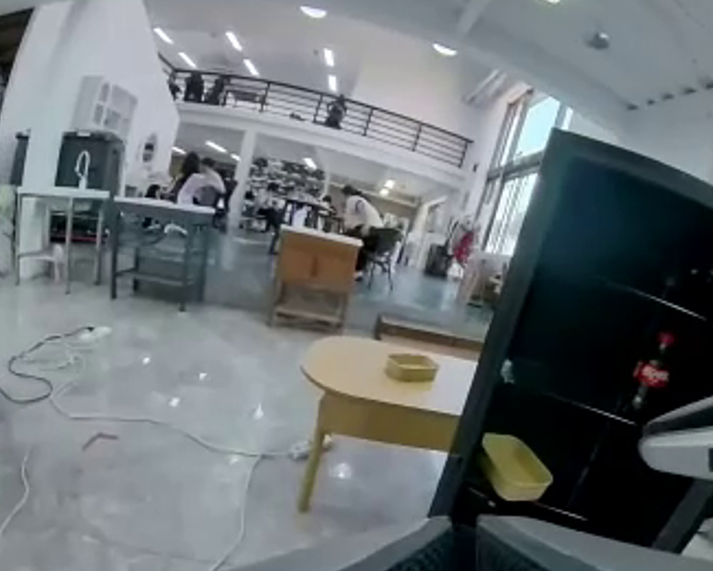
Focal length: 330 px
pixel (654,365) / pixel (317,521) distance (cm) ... 99
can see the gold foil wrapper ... No
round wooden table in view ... Yes
